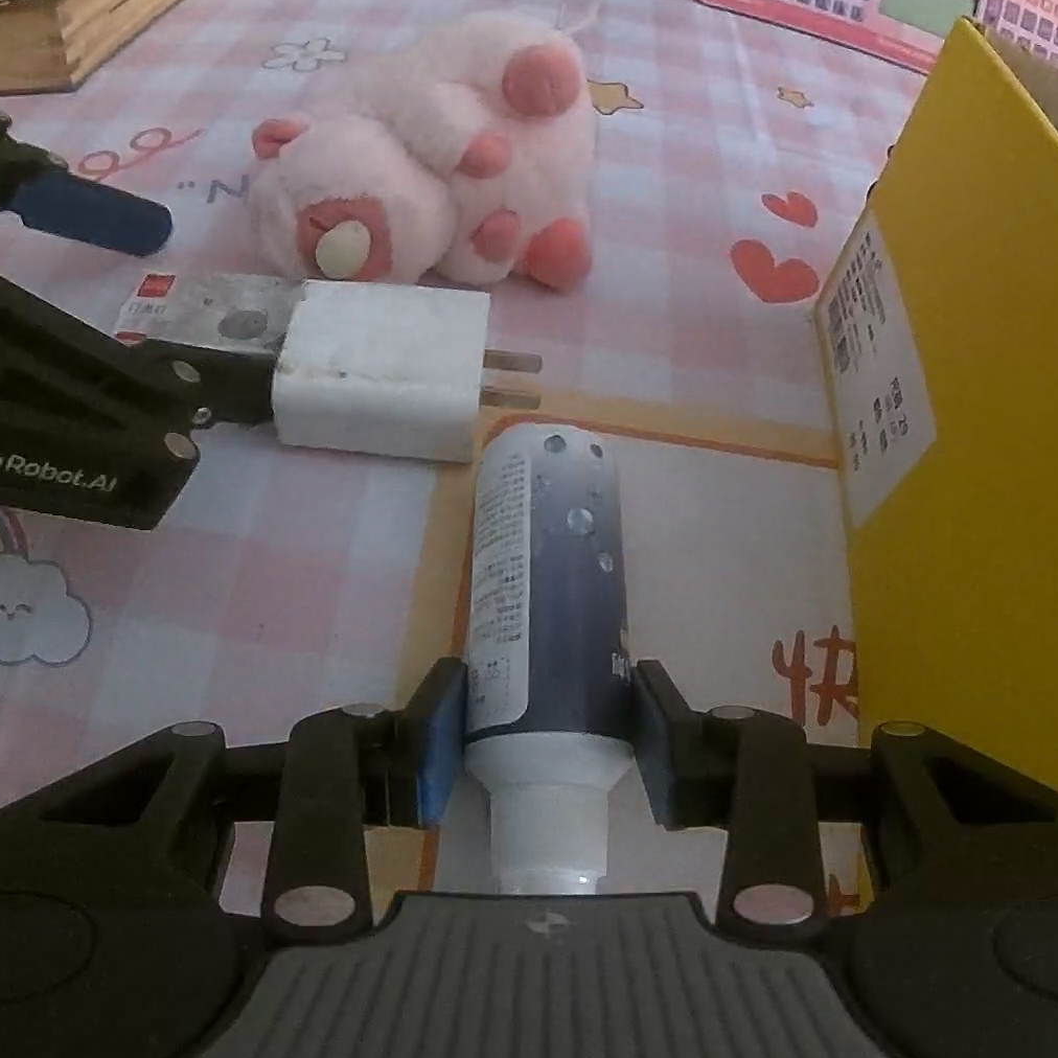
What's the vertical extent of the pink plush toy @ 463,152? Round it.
8 centimetres
